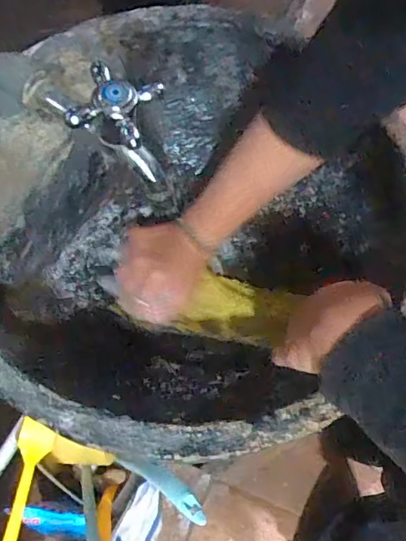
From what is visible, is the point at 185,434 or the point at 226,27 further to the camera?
the point at 226,27

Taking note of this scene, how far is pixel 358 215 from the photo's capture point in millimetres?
488

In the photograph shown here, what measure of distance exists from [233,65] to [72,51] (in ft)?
0.493

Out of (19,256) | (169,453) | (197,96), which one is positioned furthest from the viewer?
(197,96)

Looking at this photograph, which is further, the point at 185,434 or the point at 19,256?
the point at 19,256

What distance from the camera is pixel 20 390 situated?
0.329 m

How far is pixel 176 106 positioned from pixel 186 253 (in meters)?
0.158

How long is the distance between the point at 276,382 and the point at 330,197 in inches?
7.41

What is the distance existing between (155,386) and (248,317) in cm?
11.6

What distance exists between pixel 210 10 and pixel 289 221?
0.206m

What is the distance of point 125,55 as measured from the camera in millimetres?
476

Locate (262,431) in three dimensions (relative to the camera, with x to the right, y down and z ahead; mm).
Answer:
(39, 104, 324)

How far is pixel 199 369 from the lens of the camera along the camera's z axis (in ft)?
1.485

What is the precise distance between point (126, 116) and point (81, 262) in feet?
0.732

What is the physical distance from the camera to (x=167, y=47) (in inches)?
19.09

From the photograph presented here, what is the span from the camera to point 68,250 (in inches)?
20.04

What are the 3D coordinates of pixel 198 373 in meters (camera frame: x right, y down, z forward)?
(-0.004, 0.092, 0.451)

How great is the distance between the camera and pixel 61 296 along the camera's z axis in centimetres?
48.0

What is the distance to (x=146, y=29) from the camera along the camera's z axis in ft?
1.540

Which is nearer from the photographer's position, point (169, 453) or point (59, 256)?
point (169, 453)

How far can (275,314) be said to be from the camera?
489mm

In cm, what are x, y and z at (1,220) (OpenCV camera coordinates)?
(-15.1, -3.7, 38.2)

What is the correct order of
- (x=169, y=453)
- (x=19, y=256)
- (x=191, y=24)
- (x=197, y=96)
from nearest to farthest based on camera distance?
(x=169, y=453)
(x=19, y=256)
(x=191, y=24)
(x=197, y=96)
